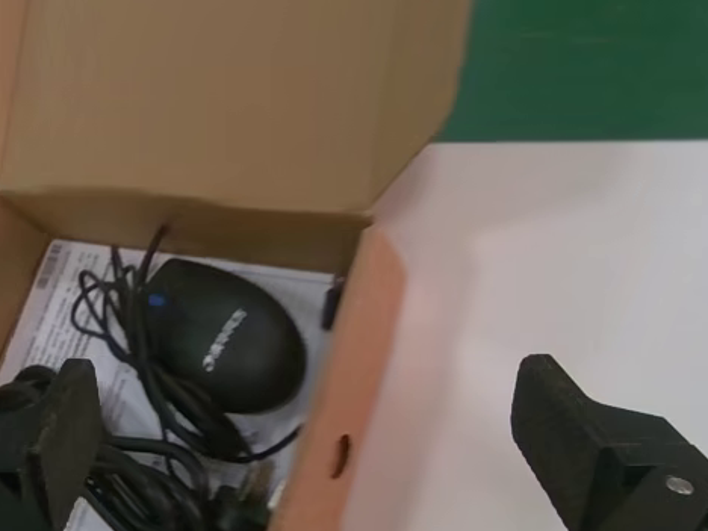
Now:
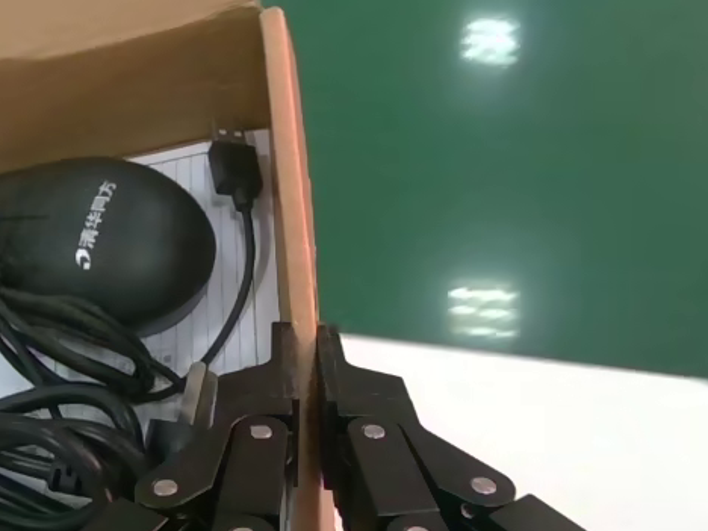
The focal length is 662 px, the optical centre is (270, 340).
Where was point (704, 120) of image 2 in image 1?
out of view
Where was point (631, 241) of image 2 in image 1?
out of view
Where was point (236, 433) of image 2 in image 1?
on the gripper
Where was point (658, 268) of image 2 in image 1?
out of view
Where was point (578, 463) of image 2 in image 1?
out of view
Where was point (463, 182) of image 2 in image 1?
out of view
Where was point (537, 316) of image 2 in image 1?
out of view
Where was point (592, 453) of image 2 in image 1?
out of view
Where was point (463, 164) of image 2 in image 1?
out of view
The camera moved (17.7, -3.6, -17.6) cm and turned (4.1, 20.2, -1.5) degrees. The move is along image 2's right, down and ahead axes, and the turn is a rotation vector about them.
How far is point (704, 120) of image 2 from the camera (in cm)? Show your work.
Same point in image 1: out of view, so can't triangulate
Estimated depth ≈ 42.4 cm
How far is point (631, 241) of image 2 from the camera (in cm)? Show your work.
Same point in image 1: out of view, so can't triangulate
Estimated depth ≈ 39.8 cm
